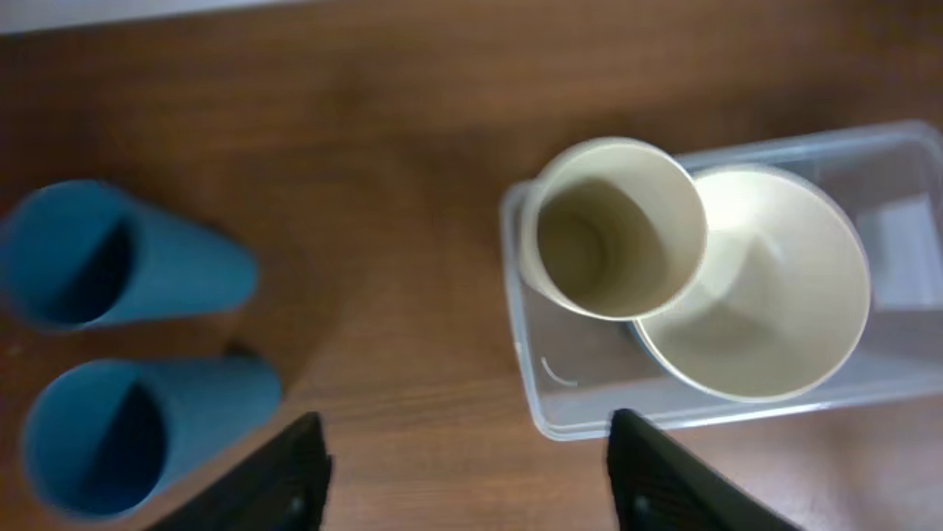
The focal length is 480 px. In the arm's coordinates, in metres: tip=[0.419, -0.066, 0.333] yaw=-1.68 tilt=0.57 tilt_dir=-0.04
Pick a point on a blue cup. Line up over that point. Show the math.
Blue cup: at (106, 263)
Going straight down, the gripper lands at: (484, 346)
Offset right in the image ~ -0.291 m
Offset up in the image ~ 0.062 m
Image right, in the arm's axes = (cos(yaw), sin(yaw)) = (cos(-1.68), sin(-1.68)) = (-0.109, -0.994)
Image up, in the arm's axes = (-sin(yaw), cos(yaw)) = (0.994, -0.109)
Move = offset right * image right + offset up * image up = -0.291 * (-0.109, -0.994) + 0.062 * (0.994, -0.109) = (0.093, 0.282) m
Target = tip + move = (0.419, -0.066) + (0.093, 0.282) = (0.512, 0.216) m
Distance to move = sqrt(0.093**2 + 0.282**2) = 0.297 m
Already lined up (within 0.02 m)? 0.297 >= 0.02, so no
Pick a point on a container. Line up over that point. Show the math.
Container: at (591, 373)
Going straight down, the gripper lands at: (484, 346)
Offset right in the image ~ 0.096 m
Offset up in the image ~ -0.024 m
Image right, in the arm's axes = (cos(yaw), sin(yaw)) = (cos(-1.68), sin(-1.68)) = (-0.109, -0.994)
Image up, in the arm's axes = (-sin(yaw), cos(yaw)) = (0.994, -0.109)
Move = offset right * image right + offset up * image up = 0.096 * (-0.109, -0.994) + (-0.024) * (0.994, -0.109) = (-0.034, -0.093) m
Target = tip + move = (0.419, -0.066) + (-0.034, -0.093) = (0.385, -0.159) m
Distance to move = sqrt((-0.034)**2 + (-0.093)**2) = 0.099 m
Already lined up (within 0.02 m)? 0.099 >= 0.02, so no
